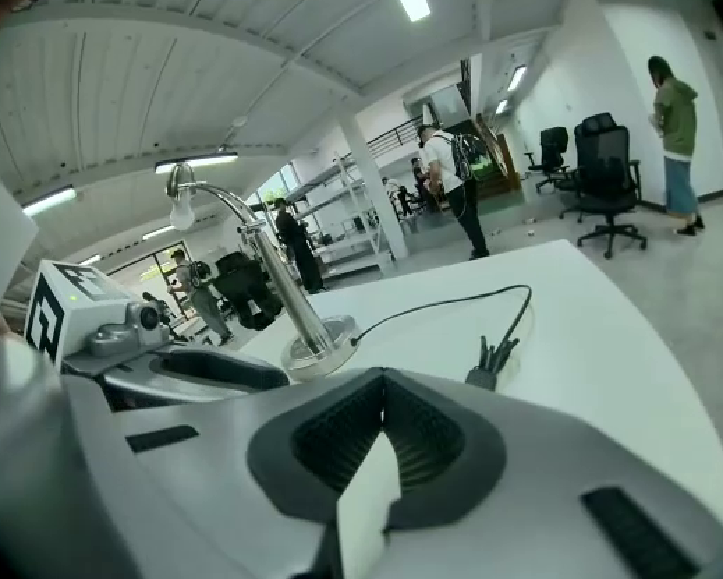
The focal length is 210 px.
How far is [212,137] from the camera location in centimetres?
218.8

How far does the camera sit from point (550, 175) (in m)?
2.368

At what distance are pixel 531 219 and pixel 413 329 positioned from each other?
3194mm

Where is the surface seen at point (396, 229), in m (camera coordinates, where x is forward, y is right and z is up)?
(3.344, 0.567, 0.986)

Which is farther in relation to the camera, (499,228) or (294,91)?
(499,228)

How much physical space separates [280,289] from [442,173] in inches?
75.05

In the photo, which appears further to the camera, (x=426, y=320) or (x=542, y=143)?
(x=542, y=143)

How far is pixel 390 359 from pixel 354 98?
360.3 centimetres

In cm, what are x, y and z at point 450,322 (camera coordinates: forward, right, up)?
(29.4, 13.0, -5.1)

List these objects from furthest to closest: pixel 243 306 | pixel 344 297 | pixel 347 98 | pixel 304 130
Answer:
pixel 304 130
pixel 347 98
pixel 243 306
pixel 344 297

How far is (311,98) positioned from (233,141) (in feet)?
4.471

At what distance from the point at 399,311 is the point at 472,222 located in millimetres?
1899

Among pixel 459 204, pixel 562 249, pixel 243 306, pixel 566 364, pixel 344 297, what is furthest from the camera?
pixel 243 306

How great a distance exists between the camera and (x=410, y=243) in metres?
3.704

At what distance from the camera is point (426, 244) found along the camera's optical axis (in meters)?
3.492

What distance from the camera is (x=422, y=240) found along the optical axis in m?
3.547

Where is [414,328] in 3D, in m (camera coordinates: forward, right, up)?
(0.325, 0.082, -0.062)

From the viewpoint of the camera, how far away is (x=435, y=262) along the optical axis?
2.680 m

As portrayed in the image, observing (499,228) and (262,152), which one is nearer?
(499,228)

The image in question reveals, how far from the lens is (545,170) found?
94.90 inches

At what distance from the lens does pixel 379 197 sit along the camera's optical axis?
3.198 m

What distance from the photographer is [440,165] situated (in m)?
1.626

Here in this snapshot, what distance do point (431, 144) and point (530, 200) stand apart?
2.584m
